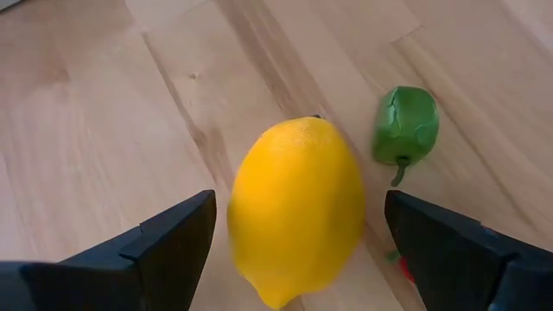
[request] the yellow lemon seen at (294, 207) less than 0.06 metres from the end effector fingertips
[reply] yes
